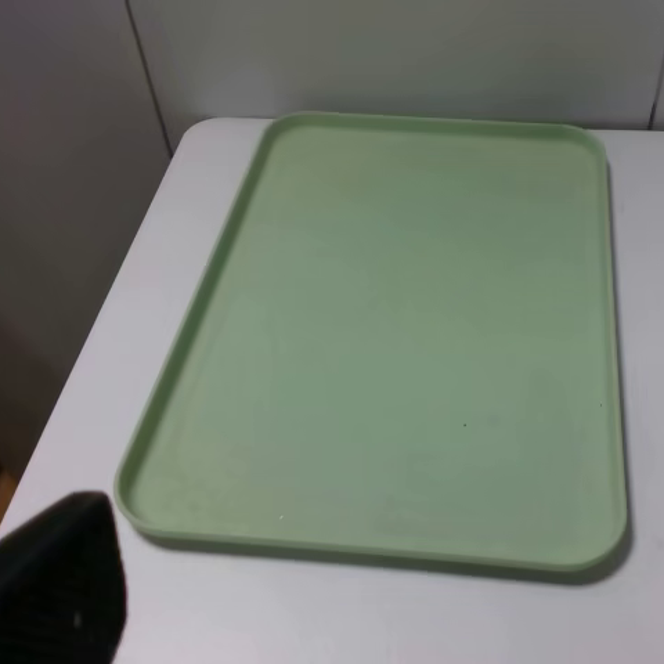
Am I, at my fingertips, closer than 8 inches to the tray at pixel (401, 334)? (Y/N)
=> N
